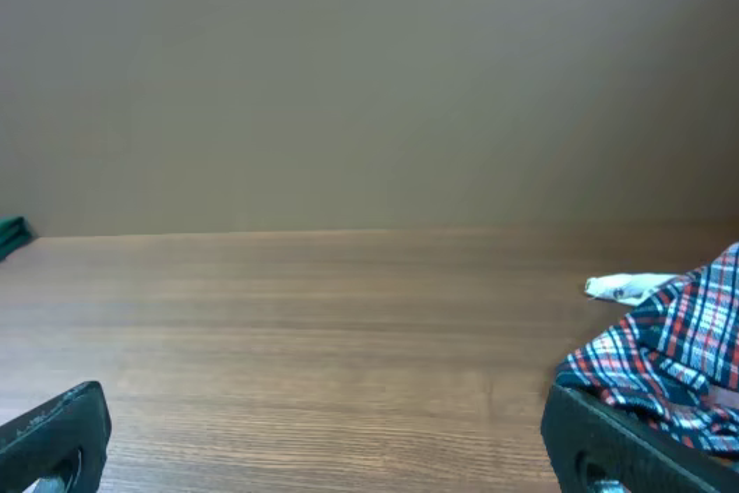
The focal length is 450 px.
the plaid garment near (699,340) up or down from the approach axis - down
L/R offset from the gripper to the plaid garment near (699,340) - 26.2 cm to the right
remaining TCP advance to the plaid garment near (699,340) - 19.6 cm
